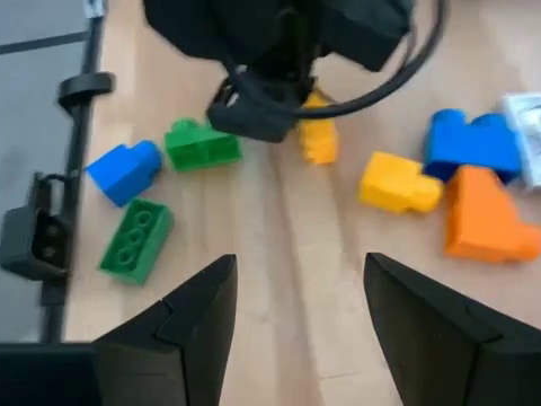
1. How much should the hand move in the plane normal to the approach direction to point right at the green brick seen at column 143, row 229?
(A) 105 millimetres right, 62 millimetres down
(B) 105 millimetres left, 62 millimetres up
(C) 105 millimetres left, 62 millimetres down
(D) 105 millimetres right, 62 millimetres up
(C) 105 millimetres left, 62 millimetres down
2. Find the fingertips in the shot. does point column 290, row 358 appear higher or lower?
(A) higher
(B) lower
(B) lower
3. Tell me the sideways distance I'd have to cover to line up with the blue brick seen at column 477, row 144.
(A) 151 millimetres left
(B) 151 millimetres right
(B) 151 millimetres right
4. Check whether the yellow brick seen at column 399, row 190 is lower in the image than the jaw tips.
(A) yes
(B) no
(B) no
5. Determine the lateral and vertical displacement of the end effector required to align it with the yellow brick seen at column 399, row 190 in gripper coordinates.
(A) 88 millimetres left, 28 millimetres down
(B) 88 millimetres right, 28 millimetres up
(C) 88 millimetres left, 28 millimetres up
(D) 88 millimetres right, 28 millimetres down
(D) 88 millimetres right, 28 millimetres down
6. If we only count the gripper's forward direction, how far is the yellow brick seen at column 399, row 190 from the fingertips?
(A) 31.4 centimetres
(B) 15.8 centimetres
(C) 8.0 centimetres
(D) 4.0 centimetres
(B) 15.8 centimetres
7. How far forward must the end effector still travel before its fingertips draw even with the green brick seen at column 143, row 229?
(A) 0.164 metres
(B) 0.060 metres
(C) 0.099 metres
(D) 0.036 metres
(A) 0.164 metres
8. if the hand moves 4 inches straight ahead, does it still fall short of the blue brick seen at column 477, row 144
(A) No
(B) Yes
(B) Yes
